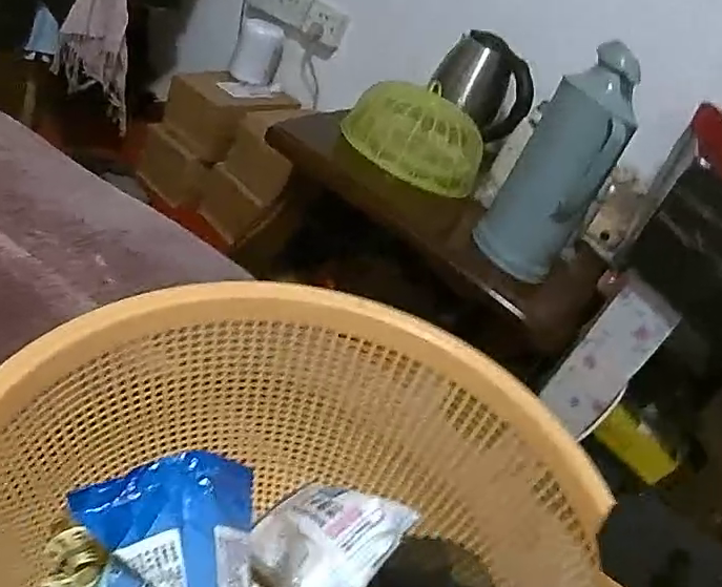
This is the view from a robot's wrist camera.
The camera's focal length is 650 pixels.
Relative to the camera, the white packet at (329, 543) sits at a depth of 246 millimeters.
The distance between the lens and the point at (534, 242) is 900 millimeters.
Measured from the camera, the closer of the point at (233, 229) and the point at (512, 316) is the point at (512, 316).
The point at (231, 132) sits 1379 millimeters from the camera.
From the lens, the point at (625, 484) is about 914 millimeters away.
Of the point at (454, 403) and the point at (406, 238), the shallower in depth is the point at (454, 403).
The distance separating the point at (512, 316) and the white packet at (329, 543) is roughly 661 millimeters.
